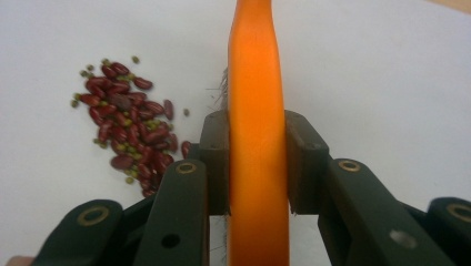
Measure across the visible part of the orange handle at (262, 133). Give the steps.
True size ≈ 1.9 cm
Edge pixels: (230, 133), (283, 133)
Size in pixels = 283 - 230 = 53 px
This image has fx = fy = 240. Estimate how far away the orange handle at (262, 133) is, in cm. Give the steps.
Distance = focal length * true size / size in pixels = 240 * 1.9 / 53 = 8.6 cm
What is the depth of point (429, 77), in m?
0.212
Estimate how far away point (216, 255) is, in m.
0.149
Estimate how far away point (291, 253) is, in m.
0.155
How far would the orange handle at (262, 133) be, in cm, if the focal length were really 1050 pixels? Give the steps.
Distance = focal length * true size / size in pixels = 1050 * 1.9 / 53 = 37.6 cm
